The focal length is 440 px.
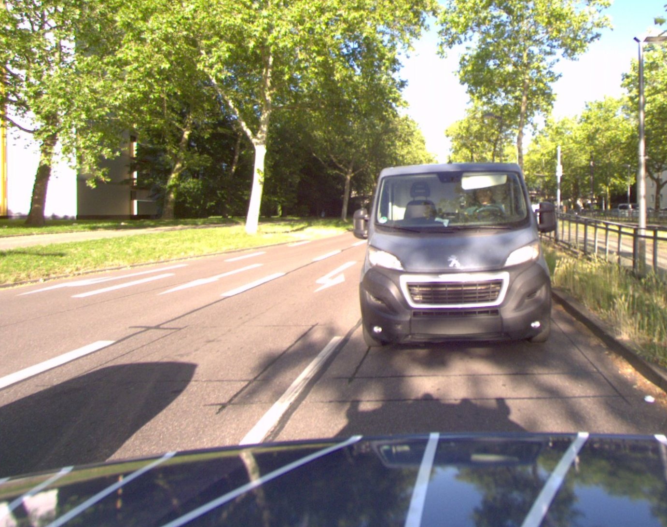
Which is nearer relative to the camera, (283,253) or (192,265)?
(192,265)

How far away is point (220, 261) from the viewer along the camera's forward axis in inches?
659

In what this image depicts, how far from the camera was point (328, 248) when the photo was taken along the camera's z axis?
20.1 m

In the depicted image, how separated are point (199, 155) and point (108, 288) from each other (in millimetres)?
29511

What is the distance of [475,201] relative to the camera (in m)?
5.29

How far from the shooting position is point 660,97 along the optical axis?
21.7 meters

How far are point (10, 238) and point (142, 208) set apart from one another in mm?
28187

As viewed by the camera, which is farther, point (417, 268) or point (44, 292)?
point (44, 292)

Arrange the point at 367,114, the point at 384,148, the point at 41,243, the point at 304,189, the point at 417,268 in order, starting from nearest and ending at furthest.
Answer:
the point at 417,268
the point at 41,243
the point at 367,114
the point at 384,148
the point at 304,189

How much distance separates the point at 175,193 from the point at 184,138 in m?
4.13

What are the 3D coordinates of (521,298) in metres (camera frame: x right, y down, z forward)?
(1.76, 0.34, 3.89)

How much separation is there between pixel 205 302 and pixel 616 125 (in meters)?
42.7

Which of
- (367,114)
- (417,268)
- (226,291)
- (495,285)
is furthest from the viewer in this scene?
(367,114)

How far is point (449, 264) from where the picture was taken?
4192 millimetres

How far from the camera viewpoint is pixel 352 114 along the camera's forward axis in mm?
27905

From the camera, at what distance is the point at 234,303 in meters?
9.24

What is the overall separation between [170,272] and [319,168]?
52495 millimetres

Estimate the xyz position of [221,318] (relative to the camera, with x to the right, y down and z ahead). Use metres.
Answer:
(-1.73, 0.87, 8.08)

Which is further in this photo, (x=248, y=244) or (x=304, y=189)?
(x=304, y=189)

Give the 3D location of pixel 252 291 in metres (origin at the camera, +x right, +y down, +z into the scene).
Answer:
(-1.63, 0.58, 10.50)

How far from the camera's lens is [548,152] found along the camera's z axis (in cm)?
4983

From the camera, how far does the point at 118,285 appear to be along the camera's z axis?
12343 mm

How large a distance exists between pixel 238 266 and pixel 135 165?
29.3 metres
